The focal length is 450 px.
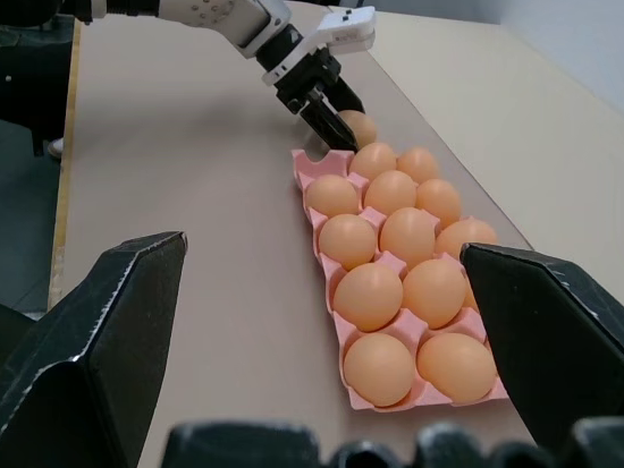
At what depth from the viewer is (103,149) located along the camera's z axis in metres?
0.379

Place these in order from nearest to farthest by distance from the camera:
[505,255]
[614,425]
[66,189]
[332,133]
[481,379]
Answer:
[614,425] < [505,255] < [481,379] < [66,189] < [332,133]

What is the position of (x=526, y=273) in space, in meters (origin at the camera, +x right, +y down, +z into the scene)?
(0.038, 0.007, 0.080)

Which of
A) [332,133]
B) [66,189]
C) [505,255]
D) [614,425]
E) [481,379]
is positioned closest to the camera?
[614,425]

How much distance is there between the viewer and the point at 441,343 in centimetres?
26.6

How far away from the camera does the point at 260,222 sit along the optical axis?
36.0 cm

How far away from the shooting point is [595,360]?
6.5cm

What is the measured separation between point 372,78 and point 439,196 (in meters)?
0.297

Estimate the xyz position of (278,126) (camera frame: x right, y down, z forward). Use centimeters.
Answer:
(-3.5, -11.3, 46.6)

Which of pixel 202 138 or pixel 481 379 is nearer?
pixel 481 379

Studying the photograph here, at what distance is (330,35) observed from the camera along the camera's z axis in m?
0.389

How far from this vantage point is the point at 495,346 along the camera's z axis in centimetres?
9.2

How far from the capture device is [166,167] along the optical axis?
380 millimetres

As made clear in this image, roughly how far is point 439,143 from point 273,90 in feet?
0.652

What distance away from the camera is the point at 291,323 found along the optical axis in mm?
296

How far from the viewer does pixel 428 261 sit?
0.304 meters

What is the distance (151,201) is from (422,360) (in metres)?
0.229

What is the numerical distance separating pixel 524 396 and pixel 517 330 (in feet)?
0.038

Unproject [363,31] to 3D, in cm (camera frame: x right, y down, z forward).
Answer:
(4.5, -17.8, 38.8)

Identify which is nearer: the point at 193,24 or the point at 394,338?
the point at 394,338

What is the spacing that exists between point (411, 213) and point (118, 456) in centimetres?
28.8

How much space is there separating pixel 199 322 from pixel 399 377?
0.125 m
